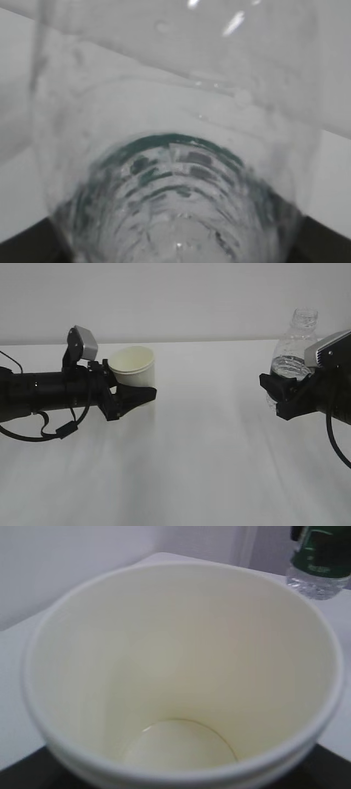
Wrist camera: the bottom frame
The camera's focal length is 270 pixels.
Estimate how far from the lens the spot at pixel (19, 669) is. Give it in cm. Approximately 31.7 centimeters
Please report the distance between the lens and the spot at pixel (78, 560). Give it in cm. Approximately 48.9 centimeters
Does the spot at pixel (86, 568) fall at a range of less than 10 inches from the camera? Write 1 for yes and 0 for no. 0
